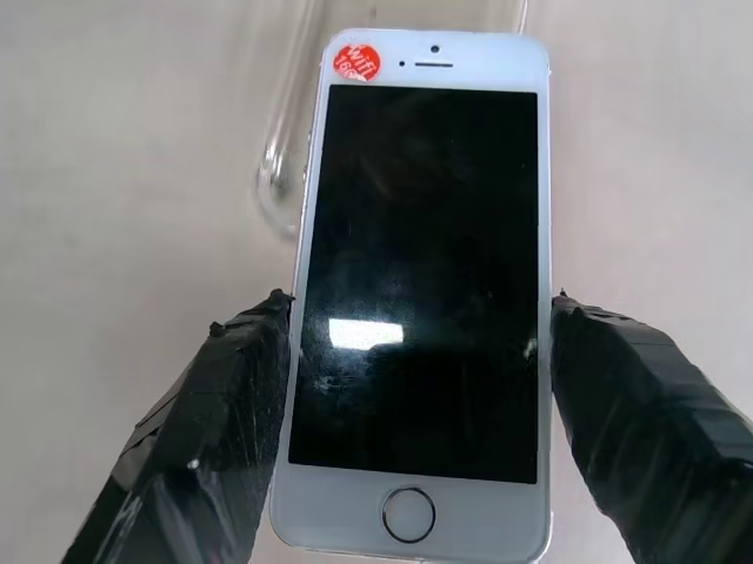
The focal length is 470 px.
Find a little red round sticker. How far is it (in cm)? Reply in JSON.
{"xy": [357, 60], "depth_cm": 10.6}
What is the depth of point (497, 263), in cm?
9.5
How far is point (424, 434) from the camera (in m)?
0.088
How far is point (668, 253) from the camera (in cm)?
12.7
